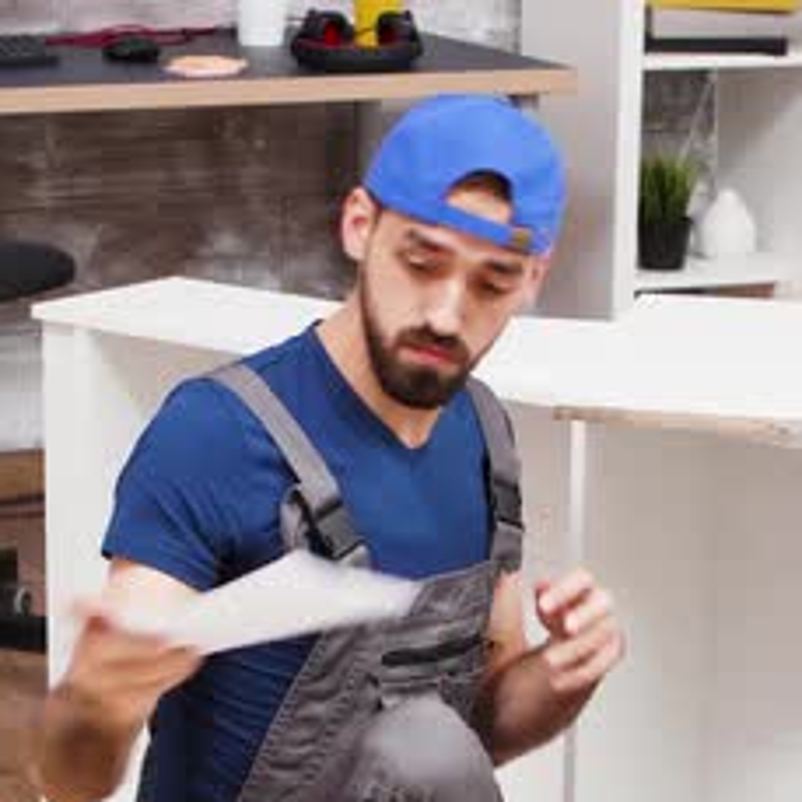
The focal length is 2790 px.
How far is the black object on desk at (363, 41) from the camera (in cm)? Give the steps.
Opposite edges: (288, 42), (422, 42)
Physical span ≈ 20.3 cm
Span in the image = 422 − 288 = 134 px
Distance = focal length × physical span ÷ span in the image = 2790 × 20.3 ÷ 134 = 422.7 cm
